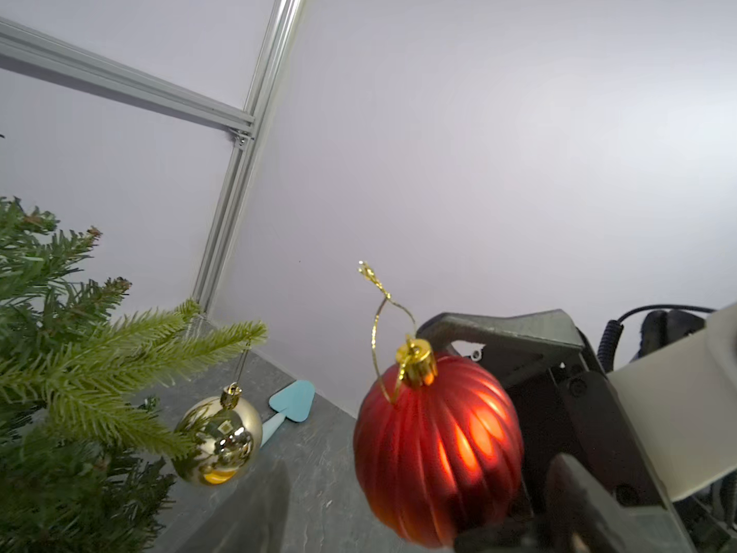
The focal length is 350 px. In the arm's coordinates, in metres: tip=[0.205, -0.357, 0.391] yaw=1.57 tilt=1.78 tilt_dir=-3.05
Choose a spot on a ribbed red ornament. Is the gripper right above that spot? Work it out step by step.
Ribbed red ornament: pixel (437, 447)
Where the gripper would land: (409, 478)
Gap right in the image ≈ 0.003 m
Gap up in the image ≈ -0.003 m
Image right, in the arm's axes = (cos(yaw), sin(yaw)) = (cos(1.57), sin(1.57)) = (0.001, 1.000)
Image up, in the arm's axes = (-sin(yaw), cos(yaw)) = (-1.000, 0.001)
Move = gap right × image right + gap up × image up = 0.003 × (0.001, 1.000) + (-0.003) × (-1.000, 0.001) = (0.003, 0.003) m
Goal = tip + move = (0.205, -0.357) + (0.003, 0.003) = (0.208, -0.354) m
Length of the move = √(0.003² + 0.003²) = 0.004 m
Lined up (within 0.02 m)? 0.004 < 0.02, so yes
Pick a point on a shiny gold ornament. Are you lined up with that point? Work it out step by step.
Shiny gold ornament: pixel (223, 426)
Where the gripper would land: (409, 478)
Gap right in the image ≈ -0.088 m
Gap up in the image ≈ 0.133 m
Image right, in the arm's axes = (cos(yaw), sin(yaw)) = (cos(1.57), sin(1.57)) = (0.001, 1.000)
Image up, in the arm's axes = (-sin(yaw), cos(yaw)) = (-1.000, 0.001)
Move = gap right × image right + gap up × image up = -0.088 × (0.001, 1.000) + 0.133 × (-1.000, 0.001) = (-0.133, -0.088) m
Goal = tip + move = (0.205, -0.357) + (-0.133, -0.088) = (0.072, -0.445) m
Length of the move = √((-0.133)² + (-0.088)²) = 0.159 m
Lined up (within 0.02 m)? 0.159 ≥ 0.02, so no
